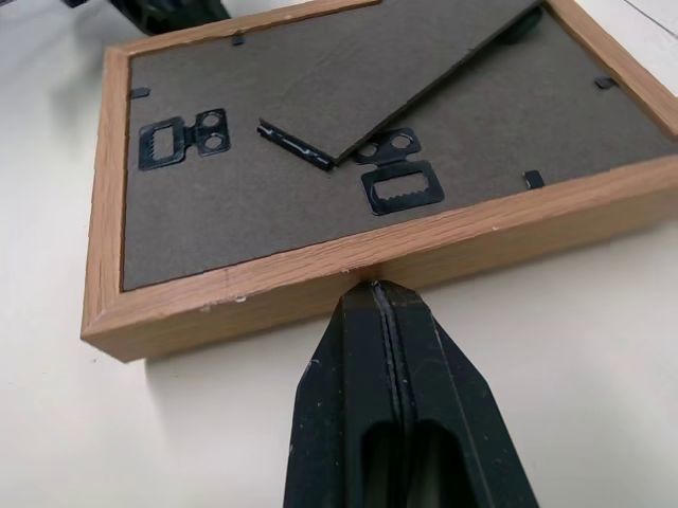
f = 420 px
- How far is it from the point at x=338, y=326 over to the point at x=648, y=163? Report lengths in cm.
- 9.4 cm
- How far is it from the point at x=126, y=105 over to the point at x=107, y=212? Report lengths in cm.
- 4.7 cm
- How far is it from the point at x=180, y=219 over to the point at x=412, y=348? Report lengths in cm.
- 7.2 cm
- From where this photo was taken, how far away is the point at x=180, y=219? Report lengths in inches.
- 4.3 in
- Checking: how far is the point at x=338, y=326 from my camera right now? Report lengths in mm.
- 79 mm
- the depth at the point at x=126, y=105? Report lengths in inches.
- 5.4 in
